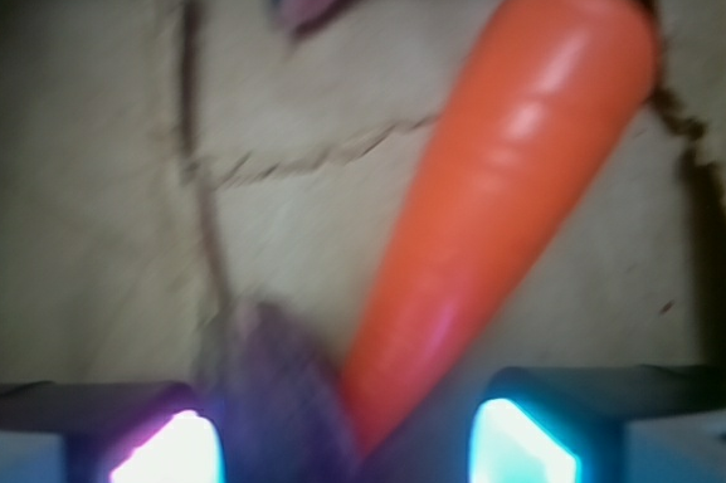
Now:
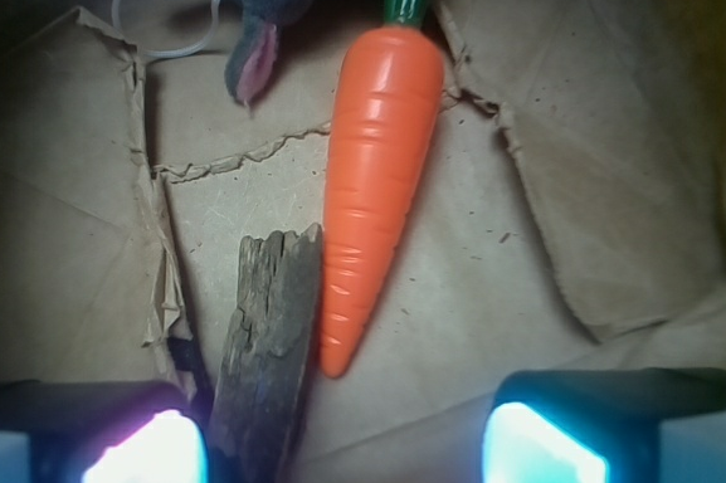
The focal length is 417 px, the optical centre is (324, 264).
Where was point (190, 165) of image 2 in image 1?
[244, 159]
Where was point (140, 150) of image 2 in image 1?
[169, 131]
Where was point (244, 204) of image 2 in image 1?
[323, 226]
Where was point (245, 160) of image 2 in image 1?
[327, 158]
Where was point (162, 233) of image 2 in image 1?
[202, 264]
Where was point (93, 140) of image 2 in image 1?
[93, 103]
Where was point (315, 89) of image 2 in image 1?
[437, 56]
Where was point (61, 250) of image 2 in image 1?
[46, 272]
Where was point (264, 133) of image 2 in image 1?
[357, 116]
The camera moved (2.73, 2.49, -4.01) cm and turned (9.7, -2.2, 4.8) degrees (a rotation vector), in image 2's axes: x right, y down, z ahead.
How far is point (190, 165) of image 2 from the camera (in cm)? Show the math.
In image 1: (244, 159)
Lens distortion: small
With the camera's turn undone = (244, 159) rotated by (-9.7, 2.2, -4.8) degrees = (257, 238)
Parallax in y = 238 - 165 = 73 px
Pixels from centre = 238 - 264 = -26 px
Depth = (focal length * move down - pixels from centre * move ahead) / parallax = (417 * 2.49 - (-26) * (-4.01)) / 73 = (1038.33 - 104.26) / 73 = 934.07 / 73 = 12.8 cm
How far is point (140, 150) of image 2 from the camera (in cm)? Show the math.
In image 1: (169, 131)
Lens distortion: small
With the camera's turn undone = (169, 131) rotated by (-9.7, 2.2, -4.8) degrees = (185, 219)
Parallax in y = 219 - 150 = 69 px
Pixels from centre = 219 - 264 = -45 px
Depth = (focal length * move down - pixels from centre * move ahead) / parallax = (417 * 2.49 - (-45) * (-4.01)) / 69 = (1038.33 - 180.45) / 69 = 857.88 / 69 = 12.4 cm
